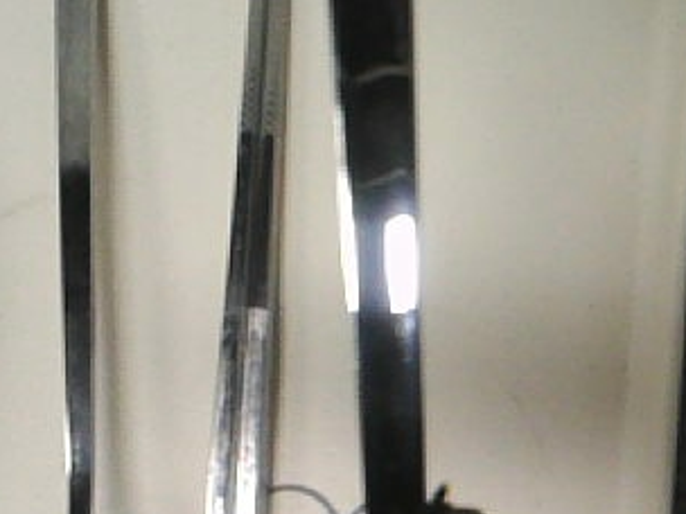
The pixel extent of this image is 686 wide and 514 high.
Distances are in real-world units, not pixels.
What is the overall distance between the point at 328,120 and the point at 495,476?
3.11 inches

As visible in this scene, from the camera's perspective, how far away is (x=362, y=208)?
0.309 feet

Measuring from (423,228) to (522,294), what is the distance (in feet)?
0.078

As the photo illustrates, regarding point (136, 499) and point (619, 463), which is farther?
point (136, 499)

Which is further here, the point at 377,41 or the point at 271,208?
the point at 271,208

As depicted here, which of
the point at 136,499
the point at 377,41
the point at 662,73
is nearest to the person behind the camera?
the point at 377,41

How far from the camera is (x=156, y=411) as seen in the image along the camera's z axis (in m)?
0.232

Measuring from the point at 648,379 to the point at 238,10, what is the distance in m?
0.111

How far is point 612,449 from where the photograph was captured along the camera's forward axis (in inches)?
8.36

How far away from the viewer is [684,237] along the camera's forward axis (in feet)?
0.675

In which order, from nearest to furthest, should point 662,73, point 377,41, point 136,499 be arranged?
point 377,41 < point 662,73 < point 136,499

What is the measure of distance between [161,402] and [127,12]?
8.1 centimetres

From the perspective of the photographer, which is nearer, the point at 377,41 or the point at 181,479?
the point at 377,41

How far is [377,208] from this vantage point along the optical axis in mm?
94

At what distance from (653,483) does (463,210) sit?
0.210 feet

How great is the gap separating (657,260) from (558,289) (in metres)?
0.020

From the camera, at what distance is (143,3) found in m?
0.235

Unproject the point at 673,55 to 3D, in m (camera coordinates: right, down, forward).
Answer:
(0.062, -0.038, 0.208)

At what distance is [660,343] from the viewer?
0.689 feet

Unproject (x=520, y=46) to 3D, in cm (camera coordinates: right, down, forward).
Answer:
(3.5, -4.1, 21.9)

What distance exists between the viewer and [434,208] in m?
0.222

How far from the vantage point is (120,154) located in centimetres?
23.5

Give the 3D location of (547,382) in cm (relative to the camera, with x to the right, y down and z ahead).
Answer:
(4.0, 2.5, 21.6)
